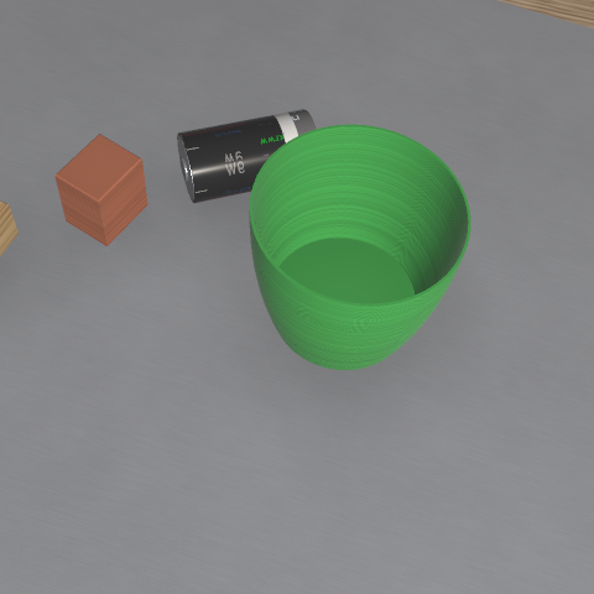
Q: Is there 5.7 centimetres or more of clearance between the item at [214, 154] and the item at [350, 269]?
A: no
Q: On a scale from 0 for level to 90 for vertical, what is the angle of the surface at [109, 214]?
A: approx. 90°
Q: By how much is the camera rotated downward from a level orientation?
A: approx. 59°
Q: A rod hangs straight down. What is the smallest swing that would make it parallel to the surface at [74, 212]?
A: approx. 0°
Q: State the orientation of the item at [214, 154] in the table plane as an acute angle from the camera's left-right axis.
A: approx. 18°
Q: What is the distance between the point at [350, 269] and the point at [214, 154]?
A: approx. 8.0 centimetres
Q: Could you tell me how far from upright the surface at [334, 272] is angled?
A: approx. 90°
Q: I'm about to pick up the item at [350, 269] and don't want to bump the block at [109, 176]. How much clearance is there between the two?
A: approx. 6.4 centimetres
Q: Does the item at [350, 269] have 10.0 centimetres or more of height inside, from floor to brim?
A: no
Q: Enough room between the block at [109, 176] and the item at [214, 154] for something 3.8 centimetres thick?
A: no
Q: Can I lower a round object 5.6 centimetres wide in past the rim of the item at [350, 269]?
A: yes
